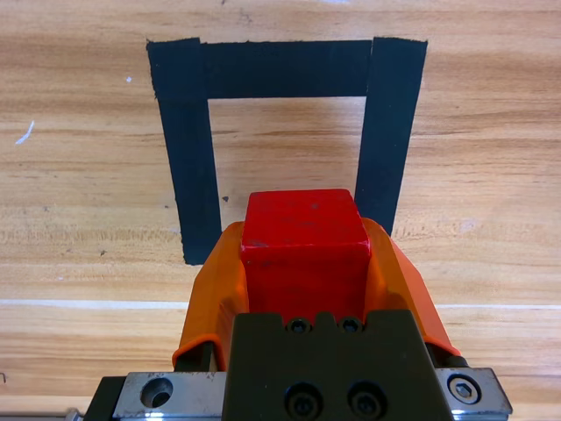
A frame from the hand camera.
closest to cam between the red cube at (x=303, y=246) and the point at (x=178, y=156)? the red cube at (x=303, y=246)
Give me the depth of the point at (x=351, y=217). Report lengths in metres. 0.119 metres
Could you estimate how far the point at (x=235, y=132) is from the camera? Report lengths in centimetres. 14.2 centimetres
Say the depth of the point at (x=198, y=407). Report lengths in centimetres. 7.2 centimetres
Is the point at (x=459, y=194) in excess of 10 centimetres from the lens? yes
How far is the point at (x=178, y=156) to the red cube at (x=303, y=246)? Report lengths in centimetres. 7.4 centimetres
